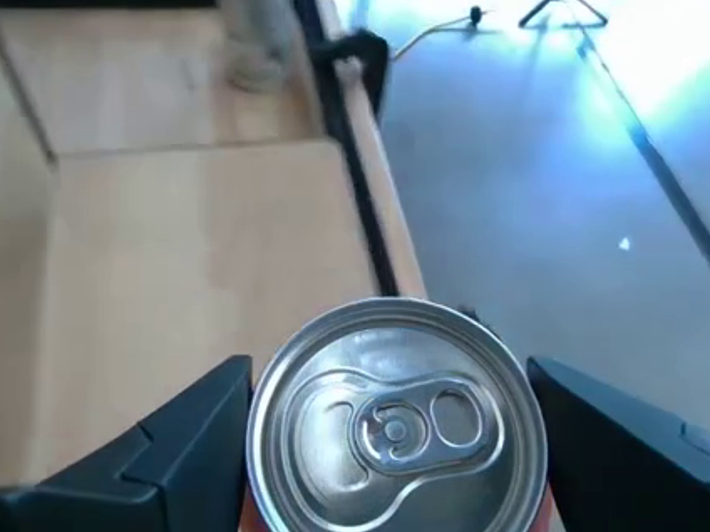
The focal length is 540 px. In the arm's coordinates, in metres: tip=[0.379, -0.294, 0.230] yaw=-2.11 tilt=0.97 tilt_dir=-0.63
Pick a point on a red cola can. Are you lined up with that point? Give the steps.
Red cola can: at (399, 496)
Spot straight below the gripper: (404, 378)
Gap right in the image ~ -0.002 m
Gap up in the image ~ -0.023 m
Image right, in the arm's axes = (cos(yaw), sin(yaw)) = (cos(-2.11), sin(-2.11)) = (-0.513, -0.858)
Image up, in the arm's axes = (-sin(yaw), cos(yaw)) = (0.858, -0.513)
Move = gap right * image right + gap up * image up = -0.002 * (-0.513, -0.858) + (-0.023) * (0.858, -0.513) = (-0.019, 0.014) m
Target = tip + move = (0.379, -0.294) + (-0.019, 0.014) = (0.360, -0.280) m
Length of the move = sqrt((-0.019)**2 + 0.014**2) = 0.024 m
Lined up (within 0.02 m)? 0.024 >= 0.02, so no
